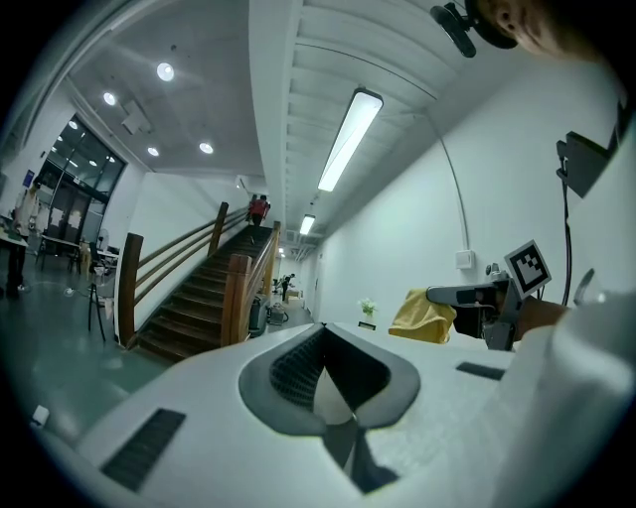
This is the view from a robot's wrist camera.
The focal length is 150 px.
The distance between the lens and the spot at pixel (233,230) is 401 centimetres.
Between the spot at pixel (415,330) and the spot at pixel (344,279), the lens is nearest to the spot at pixel (415,330).
The spot at pixel (347,260) is at a depth of 225 centimetres.
A straight line from the spot at pixel (340,299) to the spot at pixel (347,260) would be 62 centimetres long.
In camera coordinates, the spot at pixel (340,299) has a depth of 226 centimetres.
distance from the spot at pixel (198,211) to the spot at pixel (344,279) is roughly 287 centimetres
